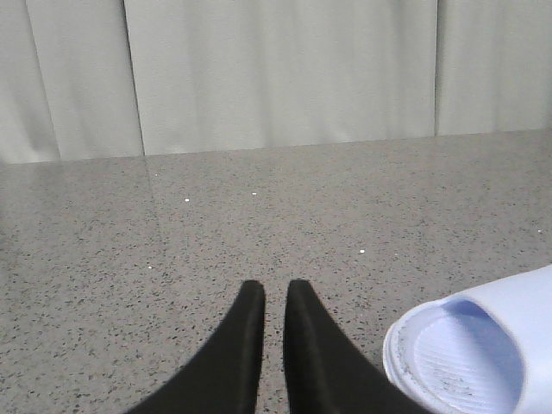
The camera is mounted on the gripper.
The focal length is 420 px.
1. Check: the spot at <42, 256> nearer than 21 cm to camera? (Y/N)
N
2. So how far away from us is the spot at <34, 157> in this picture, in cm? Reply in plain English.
The spot at <34, 157> is at a depth of 61.3 cm.
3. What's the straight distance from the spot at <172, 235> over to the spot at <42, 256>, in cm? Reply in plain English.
distance from the spot at <172, 235> to the spot at <42, 256> is roughly 10.4 cm
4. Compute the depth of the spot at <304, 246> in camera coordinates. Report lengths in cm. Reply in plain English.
From where the picture was taken, the spot at <304, 246> is about 34.8 cm away.
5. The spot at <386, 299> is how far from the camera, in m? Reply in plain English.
The distance between the lens and the spot at <386, 299> is 0.276 m.
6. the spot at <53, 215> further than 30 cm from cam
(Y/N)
Y
